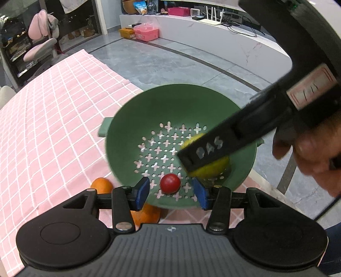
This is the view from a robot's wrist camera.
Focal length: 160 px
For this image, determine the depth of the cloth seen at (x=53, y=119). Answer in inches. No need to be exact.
I'd estimate 13 in.
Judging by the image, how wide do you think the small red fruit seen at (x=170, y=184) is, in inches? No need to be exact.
Something like 1 in.
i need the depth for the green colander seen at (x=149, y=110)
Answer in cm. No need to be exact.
Looks like 26 cm.
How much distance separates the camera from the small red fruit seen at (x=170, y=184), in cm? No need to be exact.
It's roughly 21 cm from the lens.
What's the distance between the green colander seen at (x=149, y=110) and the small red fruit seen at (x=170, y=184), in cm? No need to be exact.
I get 12 cm.
